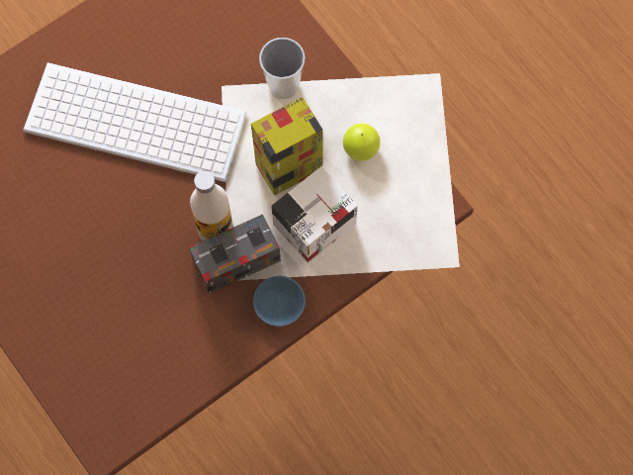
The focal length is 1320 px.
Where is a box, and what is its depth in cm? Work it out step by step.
Pixel: (315, 214)
Opposite edges: (285, 237), (344, 190)
Span in pixels = sqrt((344 - 285)^2 + (237 - 190)^2) = 75 px
True span ≈ 12.7 cm
Depth = focal length * true span / span in pixels = 1320 * 12.7 / 75 = 223.5 cm
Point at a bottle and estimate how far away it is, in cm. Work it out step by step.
Pixel: (210, 207)
Opposite edges: (191, 208), (227, 199)
Span in pixels = sqrt((227 - 191)^2 + (208 - 199)^2) = 37 px
True span ≈ 5.8 cm
Depth = focal length * true span / span in pixels = 1320 * 5.8 / 37 = 206.9 cm
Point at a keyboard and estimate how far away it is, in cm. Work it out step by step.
Pixel: (135, 122)
Opposite edges: (36, 97), (235, 146)
Span in pixels = sqrt((235 - 36)^2 + (146 - 97)^2) = 205 px
True span ≈ 35.5 cm
Depth = focal length * true span / span in pixels = 1320 * 35.5 / 205 = 228.6 cm
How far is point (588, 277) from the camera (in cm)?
317.0
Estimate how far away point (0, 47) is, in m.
3.362
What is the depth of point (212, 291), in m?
2.169
